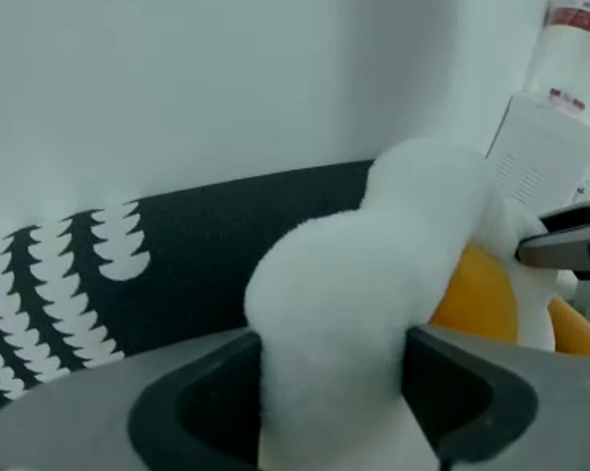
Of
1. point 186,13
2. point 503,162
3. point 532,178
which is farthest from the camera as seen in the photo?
point 503,162

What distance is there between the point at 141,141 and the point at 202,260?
0.120 m

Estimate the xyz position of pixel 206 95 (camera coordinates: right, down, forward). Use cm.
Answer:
(-8.2, -12.2, 19.0)

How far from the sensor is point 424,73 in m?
0.270

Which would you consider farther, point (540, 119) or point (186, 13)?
point (540, 119)

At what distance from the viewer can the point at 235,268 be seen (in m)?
0.238

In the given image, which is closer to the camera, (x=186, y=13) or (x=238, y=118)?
(x=186, y=13)

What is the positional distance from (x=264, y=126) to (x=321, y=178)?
0.092 meters

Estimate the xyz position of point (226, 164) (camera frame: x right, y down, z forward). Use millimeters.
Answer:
(-73, -73, 242)

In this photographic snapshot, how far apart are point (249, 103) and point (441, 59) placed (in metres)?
0.303

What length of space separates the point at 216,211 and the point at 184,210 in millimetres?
29

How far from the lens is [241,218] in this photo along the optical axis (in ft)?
0.768

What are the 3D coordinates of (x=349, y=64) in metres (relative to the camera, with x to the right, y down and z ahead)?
(0.056, -0.191, 0.223)

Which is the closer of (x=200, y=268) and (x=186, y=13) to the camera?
(x=186, y=13)

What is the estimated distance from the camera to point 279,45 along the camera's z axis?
18.4 centimetres

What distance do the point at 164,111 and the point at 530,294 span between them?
0.362 m

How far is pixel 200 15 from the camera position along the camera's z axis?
0.143m

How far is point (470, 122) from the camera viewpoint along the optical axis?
401 millimetres

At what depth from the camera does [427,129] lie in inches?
13.82

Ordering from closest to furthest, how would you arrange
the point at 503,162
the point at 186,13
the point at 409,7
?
the point at 186,13 < the point at 409,7 < the point at 503,162

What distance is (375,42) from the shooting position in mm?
213

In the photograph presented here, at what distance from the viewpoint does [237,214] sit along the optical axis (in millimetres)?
233

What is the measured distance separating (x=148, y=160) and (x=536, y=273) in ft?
1.205
